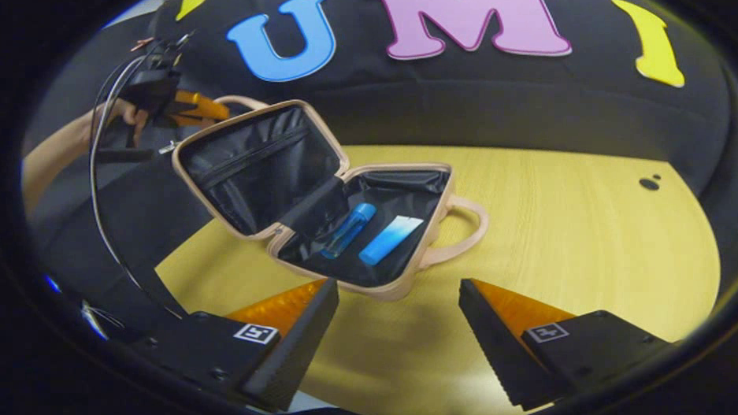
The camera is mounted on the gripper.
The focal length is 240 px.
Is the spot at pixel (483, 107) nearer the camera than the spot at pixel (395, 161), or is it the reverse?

spot at pixel (483, 107)

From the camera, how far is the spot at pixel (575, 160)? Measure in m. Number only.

0.396

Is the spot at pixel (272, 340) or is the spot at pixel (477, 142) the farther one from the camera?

spot at pixel (477, 142)

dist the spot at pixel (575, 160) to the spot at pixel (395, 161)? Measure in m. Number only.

0.478

